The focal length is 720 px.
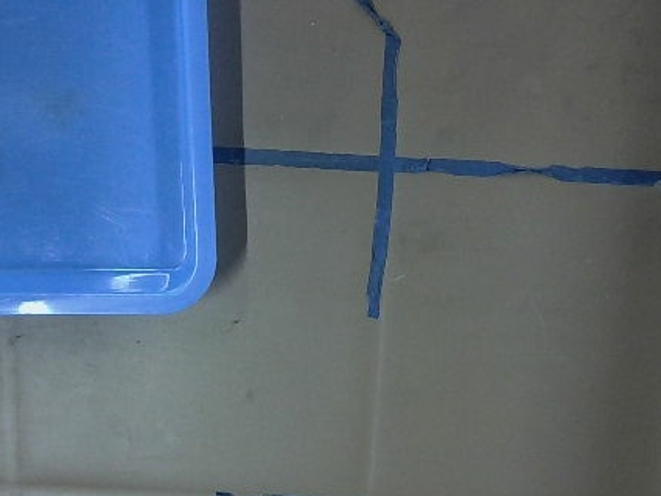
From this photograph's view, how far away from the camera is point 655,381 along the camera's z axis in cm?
48.4

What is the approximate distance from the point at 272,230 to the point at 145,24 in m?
0.15

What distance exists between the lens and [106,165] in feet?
1.55

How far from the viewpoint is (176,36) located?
0.46m

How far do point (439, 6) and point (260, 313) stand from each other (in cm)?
22.5

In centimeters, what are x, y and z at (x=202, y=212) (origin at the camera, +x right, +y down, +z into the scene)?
(-7.8, -2.2, 44.6)

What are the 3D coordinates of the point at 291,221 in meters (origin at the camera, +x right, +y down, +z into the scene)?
(-0.025, -0.017, 0.475)

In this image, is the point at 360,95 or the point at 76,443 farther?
the point at 76,443

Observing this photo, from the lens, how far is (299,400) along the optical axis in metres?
0.49

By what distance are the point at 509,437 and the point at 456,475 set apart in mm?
46

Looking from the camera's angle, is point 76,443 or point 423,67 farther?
point 76,443

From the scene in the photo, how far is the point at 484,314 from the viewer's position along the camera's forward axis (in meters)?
0.48

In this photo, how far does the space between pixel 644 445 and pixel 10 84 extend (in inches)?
19.06

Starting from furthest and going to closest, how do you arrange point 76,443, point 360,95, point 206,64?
point 76,443, point 360,95, point 206,64

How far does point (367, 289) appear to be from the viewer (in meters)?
0.48

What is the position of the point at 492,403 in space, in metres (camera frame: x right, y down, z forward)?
(0.111, 0.107, 0.489)

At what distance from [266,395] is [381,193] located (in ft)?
0.52

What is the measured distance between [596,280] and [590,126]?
10.0 cm

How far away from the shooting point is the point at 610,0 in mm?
450

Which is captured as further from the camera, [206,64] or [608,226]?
[608,226]

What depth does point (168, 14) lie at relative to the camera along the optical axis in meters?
0.46

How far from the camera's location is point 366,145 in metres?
0.47

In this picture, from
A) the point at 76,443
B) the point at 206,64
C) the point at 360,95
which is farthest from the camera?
the point at 76,443
